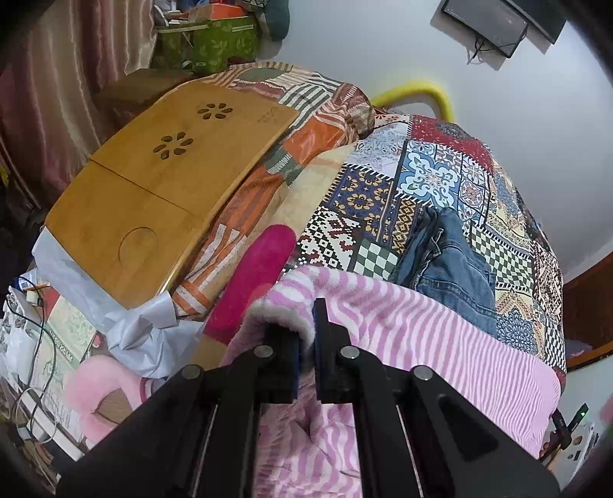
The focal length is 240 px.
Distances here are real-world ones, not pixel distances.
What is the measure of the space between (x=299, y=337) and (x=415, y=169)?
16.99 inches

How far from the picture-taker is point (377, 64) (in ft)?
3.05

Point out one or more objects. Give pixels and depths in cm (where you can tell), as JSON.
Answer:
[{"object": "bamboo lap table", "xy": [153, 192], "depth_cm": 31.2}, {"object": "magenta cushion", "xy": [257, 276], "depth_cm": 25.3}, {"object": "green patterned box", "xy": [207, 41]}, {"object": "patchwork quilt", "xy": [383, 199], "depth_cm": 37.6}, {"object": "pink-and-white striped fleece pants", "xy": [420, 337]}]

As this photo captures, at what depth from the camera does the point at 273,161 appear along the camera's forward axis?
52.9 cm

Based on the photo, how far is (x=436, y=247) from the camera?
0.27 meters

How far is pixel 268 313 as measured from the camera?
0.302ft

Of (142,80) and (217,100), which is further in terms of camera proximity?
(142,80)

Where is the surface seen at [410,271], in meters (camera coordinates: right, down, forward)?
(0.140, 0.032, 0.292)

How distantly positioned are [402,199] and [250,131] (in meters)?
0.32

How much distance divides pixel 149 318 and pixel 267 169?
0.38 meters

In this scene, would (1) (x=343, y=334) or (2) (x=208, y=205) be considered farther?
(2) (x=208, y=205)

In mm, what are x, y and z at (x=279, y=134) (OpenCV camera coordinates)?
(-55, -230, 439)

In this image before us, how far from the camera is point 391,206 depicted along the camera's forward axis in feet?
1.20

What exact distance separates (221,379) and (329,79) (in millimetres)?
852

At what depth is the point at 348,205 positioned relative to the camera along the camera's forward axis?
363 millimetres

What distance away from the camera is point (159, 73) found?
58.3cm

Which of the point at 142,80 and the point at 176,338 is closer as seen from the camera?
the point at 176,338

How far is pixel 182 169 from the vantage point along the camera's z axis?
34.2cm
